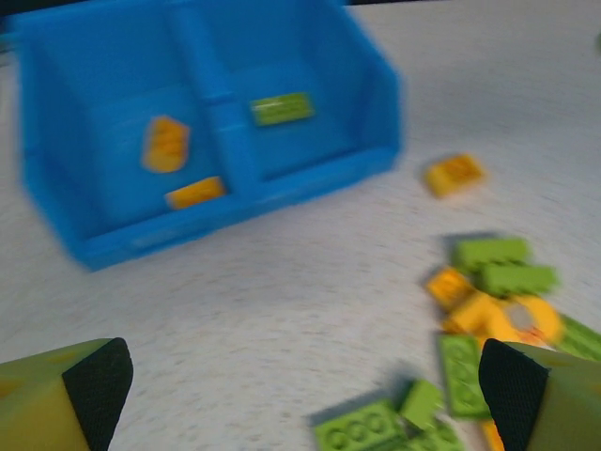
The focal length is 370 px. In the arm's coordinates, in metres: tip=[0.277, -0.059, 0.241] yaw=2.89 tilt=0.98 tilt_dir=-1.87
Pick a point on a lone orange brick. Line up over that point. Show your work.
Lone orange brick: pixel (454, 174)
Going straight down, the gripper lands at: (288, 404)
Gap right in the picture ≈ 0.166 m
Gap up in the picture ≈ 0.216 m
Picture right, in the arm's axes = (cos(yaw), sin(yaw)) = (cos(2.89), sin(2.89)) = (-0.969, 0.249)
Picture up, in the arm's axes = (-sin(yaw), cos(yaw)) = (-0.249, -0.969)
Move = gap right × picture right + gap up × picture up = 0.166 × (-0.969, 0.249) + 0.216 × (-0.249, -0.969) = (-0.215, -0.168) m
Target = tip + move = (0.277, -0.059) + (-0.215, -0.168) = (0.062, -0.227) m
Distance to move = √((-0.215)² + (-0.168)²) = 0.273 m
Lined up already (within 0.02 m)? 0.273 ≥ 0.02, so no
